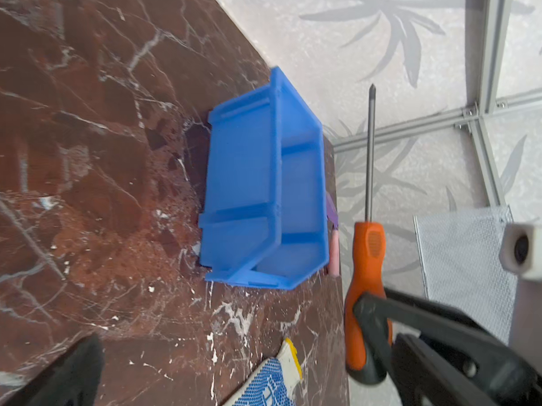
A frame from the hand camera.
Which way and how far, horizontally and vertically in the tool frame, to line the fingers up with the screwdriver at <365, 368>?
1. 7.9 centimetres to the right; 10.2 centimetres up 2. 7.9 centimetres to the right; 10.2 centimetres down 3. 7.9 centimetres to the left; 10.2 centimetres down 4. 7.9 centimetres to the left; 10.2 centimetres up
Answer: 2
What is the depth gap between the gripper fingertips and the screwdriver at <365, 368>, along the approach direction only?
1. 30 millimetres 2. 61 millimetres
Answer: 2
